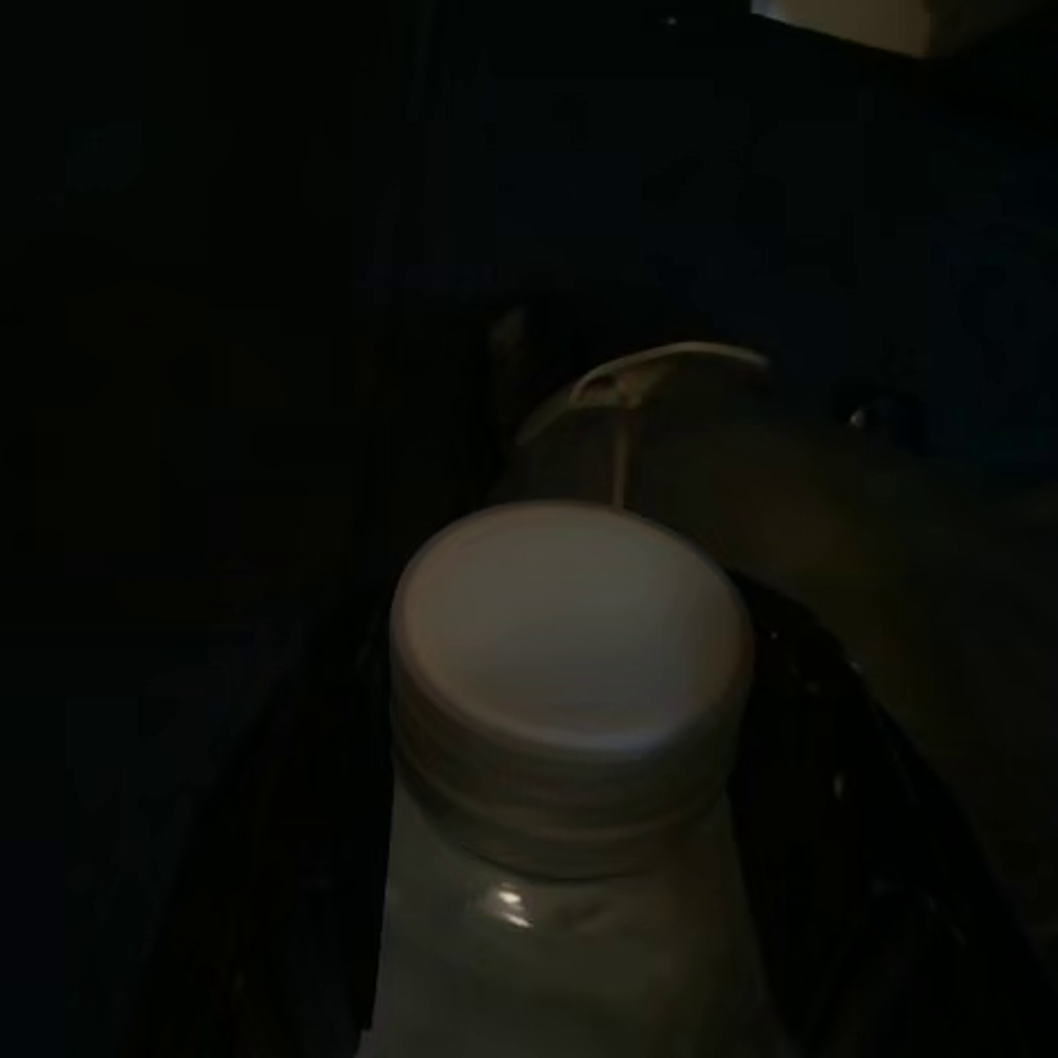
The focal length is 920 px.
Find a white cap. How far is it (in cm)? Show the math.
Pixel: (570, 651)
Edge pixels: (571, 503), (571, 879)
Size in pixels = 879 - 503 = 376 px
Real size ≈ 3.8 cm
Distance = focal length × real size / size in pixels = 920 × 3.8 / 376 = 9.3 cm
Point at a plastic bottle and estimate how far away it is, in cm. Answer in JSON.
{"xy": [570, 879], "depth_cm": 8.6}
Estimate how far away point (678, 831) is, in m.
0.084
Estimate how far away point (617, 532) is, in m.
0.098
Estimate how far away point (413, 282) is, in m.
0.531
